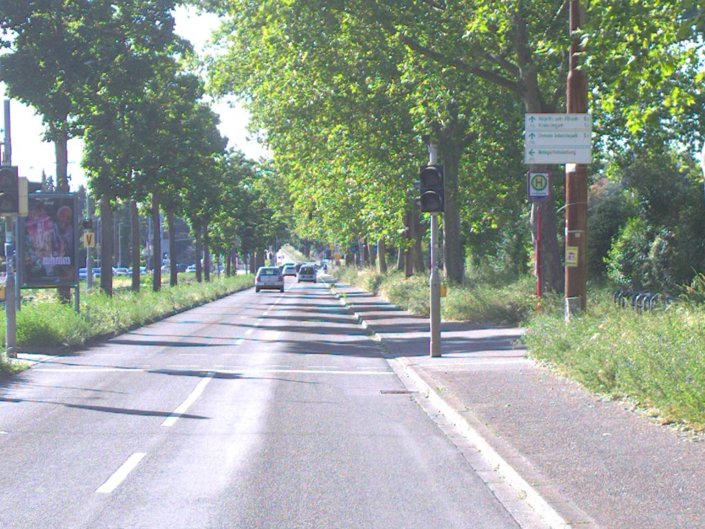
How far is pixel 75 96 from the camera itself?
46.4m

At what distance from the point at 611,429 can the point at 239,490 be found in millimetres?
4626

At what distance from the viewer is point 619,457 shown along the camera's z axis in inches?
599

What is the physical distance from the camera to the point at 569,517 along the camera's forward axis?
40.4 feet

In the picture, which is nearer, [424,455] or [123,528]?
[123,528]

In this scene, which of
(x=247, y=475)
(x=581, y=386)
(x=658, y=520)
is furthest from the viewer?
(x=581, y=386)

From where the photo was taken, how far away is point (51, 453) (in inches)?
650

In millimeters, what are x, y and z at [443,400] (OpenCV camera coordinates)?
(995, 1472, 23050)

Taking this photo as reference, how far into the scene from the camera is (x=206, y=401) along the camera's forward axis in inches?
882

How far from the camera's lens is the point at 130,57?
4788 centimetres

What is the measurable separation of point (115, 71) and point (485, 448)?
3819cm

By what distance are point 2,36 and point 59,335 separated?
44.1 feet

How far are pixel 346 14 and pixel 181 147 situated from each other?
23.7 meters

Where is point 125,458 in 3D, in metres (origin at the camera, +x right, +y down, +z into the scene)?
(-1.73, 1.47, 16.06)

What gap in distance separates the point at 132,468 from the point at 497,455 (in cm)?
308

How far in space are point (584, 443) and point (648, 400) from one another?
413 cm

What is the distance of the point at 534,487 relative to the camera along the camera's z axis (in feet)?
47.1

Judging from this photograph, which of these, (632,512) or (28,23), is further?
(28,23)

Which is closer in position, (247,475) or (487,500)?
(487,500)

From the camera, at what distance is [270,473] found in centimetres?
1513

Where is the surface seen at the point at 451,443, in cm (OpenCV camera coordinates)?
(83, 149, 1776)

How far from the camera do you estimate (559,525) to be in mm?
12306

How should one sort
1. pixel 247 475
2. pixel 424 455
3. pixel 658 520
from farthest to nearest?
1. pixel 424 455
2. pixel 247 475
3. pixel 658 520
